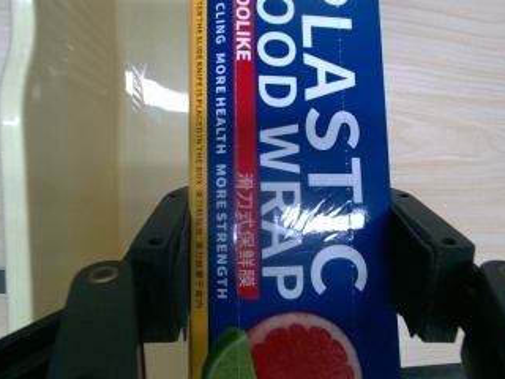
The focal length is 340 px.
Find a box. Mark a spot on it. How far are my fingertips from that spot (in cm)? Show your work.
Where the fingertips would meet: pixel (282, 209), depth: about 11.2 cm
Box: pixel (294, 319), depth: about 8.3 cm
Forward = object depth - fingertip depth = 8.3 - 11.2 = -2.9 cm
Right of the fingertips: about 0.0 cm
Down from the fingertips: about 2.5 cm
Straight-line distance = sqrt(forward^2 + right^2 + down^2) = sqrt((-2.9)^2 + 0.0^2 + 2.5^2) = 3.8 cm
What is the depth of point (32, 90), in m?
0.148
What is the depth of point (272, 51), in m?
0.093
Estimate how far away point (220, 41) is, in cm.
9.2
